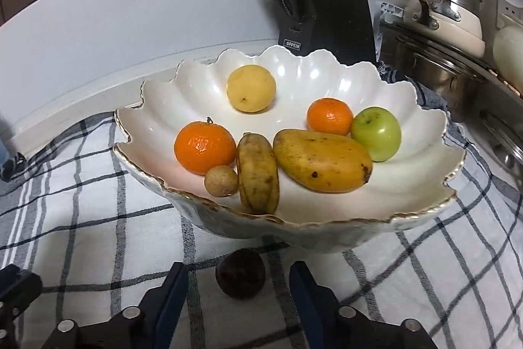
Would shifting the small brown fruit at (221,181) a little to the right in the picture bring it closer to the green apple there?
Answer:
yes
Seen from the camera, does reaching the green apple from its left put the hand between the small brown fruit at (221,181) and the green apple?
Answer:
yes
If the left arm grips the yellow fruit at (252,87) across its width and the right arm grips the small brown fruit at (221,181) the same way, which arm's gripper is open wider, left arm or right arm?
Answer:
left arm
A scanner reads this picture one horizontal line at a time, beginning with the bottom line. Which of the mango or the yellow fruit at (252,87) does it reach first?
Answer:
the mango
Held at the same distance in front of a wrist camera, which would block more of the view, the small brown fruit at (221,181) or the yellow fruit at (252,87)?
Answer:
the yellow fruit
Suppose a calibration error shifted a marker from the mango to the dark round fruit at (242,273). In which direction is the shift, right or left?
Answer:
left
